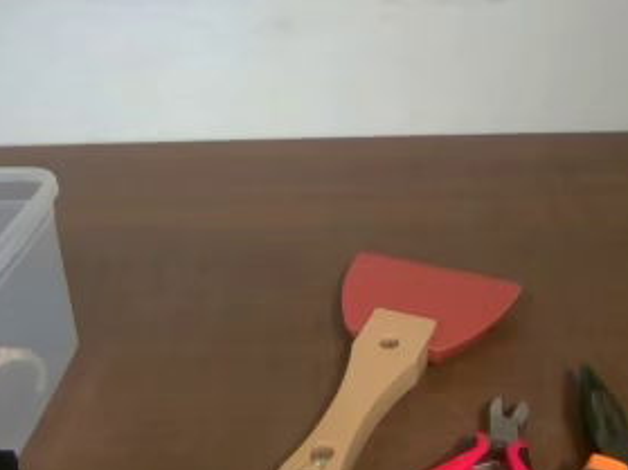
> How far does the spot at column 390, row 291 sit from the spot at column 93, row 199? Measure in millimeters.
265 mm
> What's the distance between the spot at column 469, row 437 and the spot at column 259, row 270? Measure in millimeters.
181 mm
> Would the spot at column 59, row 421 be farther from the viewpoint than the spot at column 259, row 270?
No
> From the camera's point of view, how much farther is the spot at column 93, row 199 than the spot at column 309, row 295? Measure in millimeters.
129 mm
